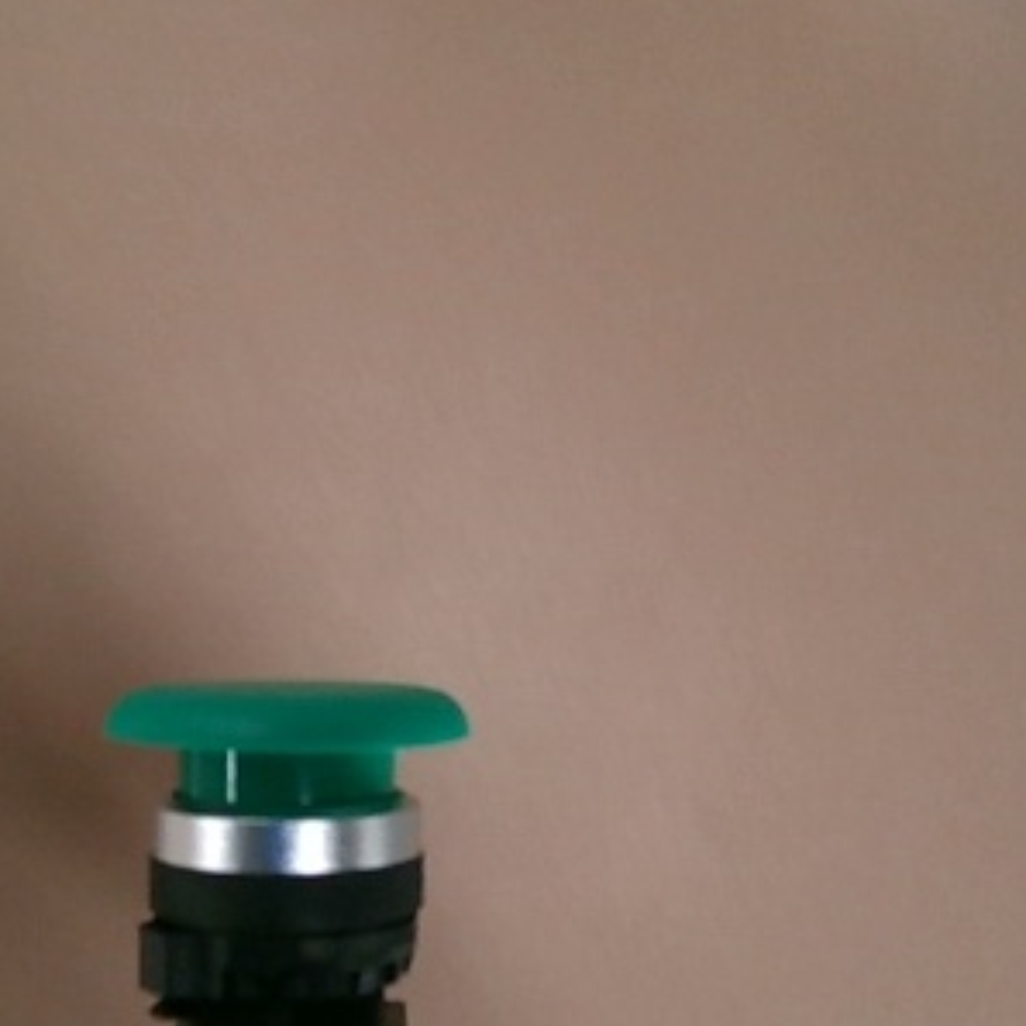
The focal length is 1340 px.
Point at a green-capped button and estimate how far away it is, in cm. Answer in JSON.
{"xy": [304, 745], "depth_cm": 13.0}
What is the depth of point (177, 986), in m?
0.133
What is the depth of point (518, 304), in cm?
33.5
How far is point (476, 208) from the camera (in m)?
0.332
